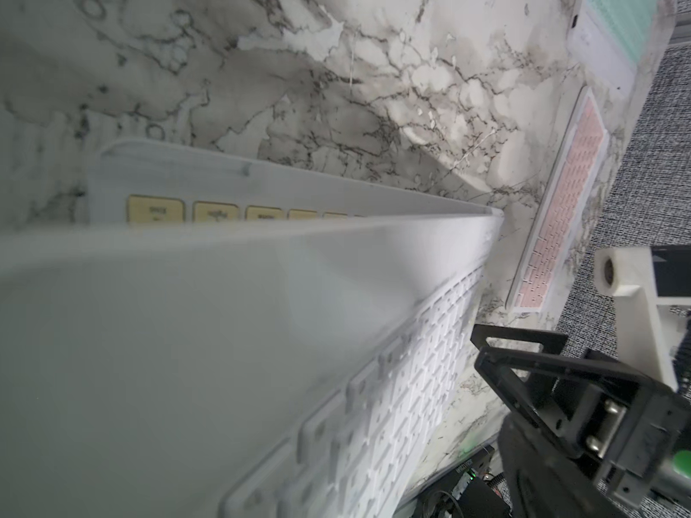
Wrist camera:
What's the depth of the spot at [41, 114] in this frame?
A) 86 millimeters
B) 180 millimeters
A)
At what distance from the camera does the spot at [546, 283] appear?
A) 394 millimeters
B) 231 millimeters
A)
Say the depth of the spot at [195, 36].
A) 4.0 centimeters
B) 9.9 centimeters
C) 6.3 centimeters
B)
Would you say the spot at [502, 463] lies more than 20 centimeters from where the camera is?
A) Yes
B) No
B)
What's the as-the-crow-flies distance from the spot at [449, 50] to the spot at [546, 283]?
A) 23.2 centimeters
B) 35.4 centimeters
B)
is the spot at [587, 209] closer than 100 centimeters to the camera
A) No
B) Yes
B)
